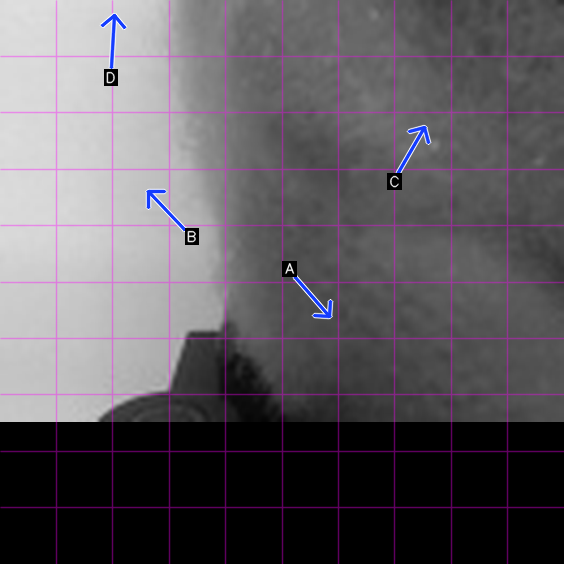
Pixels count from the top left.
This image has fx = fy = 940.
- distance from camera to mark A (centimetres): 6.7
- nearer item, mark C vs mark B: mark C
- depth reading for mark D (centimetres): 16.9
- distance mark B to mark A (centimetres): 10.6
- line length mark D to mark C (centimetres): 11.6
